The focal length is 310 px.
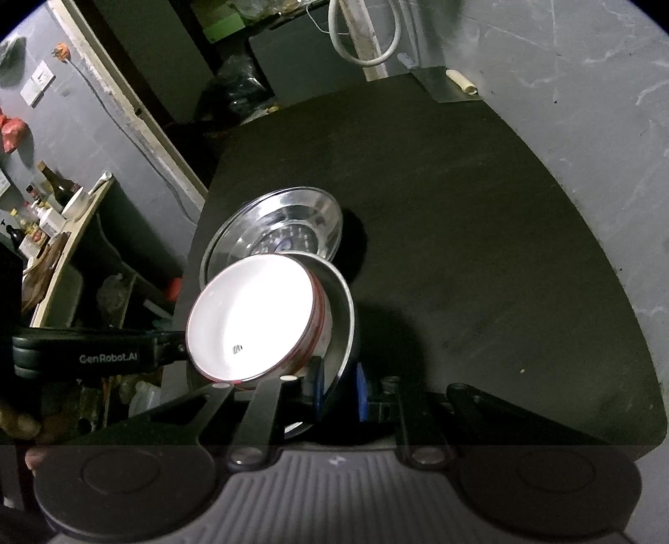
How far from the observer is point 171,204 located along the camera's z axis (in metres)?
1.020

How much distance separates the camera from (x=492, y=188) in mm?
295

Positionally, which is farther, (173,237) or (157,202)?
(173,237)

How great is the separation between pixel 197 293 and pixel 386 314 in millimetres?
231

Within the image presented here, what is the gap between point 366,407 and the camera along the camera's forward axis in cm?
9.6

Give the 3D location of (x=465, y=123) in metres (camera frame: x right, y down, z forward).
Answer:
(0.180, -0.234, 0.369)

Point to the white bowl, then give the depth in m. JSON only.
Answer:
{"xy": [251, 322], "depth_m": 0.161}

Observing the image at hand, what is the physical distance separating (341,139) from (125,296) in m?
1.094

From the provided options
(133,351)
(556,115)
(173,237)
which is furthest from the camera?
(173,237)

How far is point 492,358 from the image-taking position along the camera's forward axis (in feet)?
0.692

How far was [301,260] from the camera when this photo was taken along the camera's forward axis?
0.187m

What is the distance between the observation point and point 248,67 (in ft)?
4.720

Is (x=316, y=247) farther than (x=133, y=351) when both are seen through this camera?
Yes

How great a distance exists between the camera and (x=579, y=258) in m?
0.222

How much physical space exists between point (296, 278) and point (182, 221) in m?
1.138

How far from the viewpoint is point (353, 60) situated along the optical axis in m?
0.595

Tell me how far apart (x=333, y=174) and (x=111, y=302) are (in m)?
1.124

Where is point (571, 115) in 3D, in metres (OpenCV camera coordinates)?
(0.227, -0.168, 0.201)
